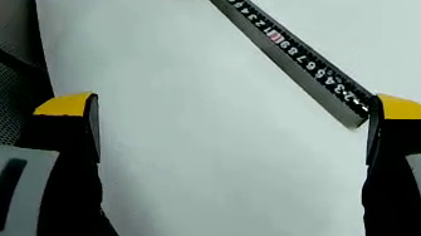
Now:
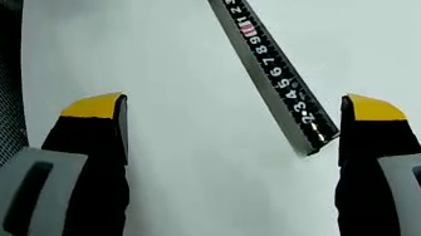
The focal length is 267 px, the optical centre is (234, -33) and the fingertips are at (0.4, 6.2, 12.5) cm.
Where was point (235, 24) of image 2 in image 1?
[264, 35]
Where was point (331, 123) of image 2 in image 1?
[369, 95]
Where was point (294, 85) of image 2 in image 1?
[330, 73]
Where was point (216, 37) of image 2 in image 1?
[245, 49]
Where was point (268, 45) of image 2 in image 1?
[297, 46]
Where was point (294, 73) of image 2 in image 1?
[326, 63]
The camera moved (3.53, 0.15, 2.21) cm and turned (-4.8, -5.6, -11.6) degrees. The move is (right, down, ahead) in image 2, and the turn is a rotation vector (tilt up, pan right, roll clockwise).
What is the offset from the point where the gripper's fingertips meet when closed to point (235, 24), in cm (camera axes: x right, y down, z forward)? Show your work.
Same point in image 1: (264, 35)
Lens distortion: small
Corrected for the turn = (264, 35) rotated by (4.8, 5.6, 11.6) degrees = (278, 20)
Parallax in x = 278 - 235 = 43 px
Pixels from centre = 278 - 234 = 44 px
Depth = (focal length · move right - pixels from centre · move ahead) / parallax = (267 · 3.53 - 44 · 2.21) / 43 = (942.51 - 97.24) / 43 = 845.27 / 43 = 19.7 cm
Right of the camera = (x - centre x) · depth / focal length = (235 - 234) · 19.7 / 267 = 0.1 cm
Down from the camera = (y - centre y) · depth / focal length = (24 - (-33)) · 19.7 / 267 = 4.2 cm
Offset = (right, down, depth) - fingertips = (0.1, 4.2, 19.7) - (0.4, 6.2, 12.5) = (-0.3, -2.0, 7.2) cm
Between the fingers? no
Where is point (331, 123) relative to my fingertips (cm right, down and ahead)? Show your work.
Same point in image 1: (369, 95)
Lens distortion: too large to triangulate
Depth by eye ≈ 14.4 cm
Right of the camera ≈ 6.3 cm
Down from the camera ≈ 10.2 cm
Offset = (right, down, depth) - fingertips = (6.3, 10.2, 14.4) - (0.4, 6.2, 12.5) = (5.9, 4.0, 1.9) cm
Between the fingers? no
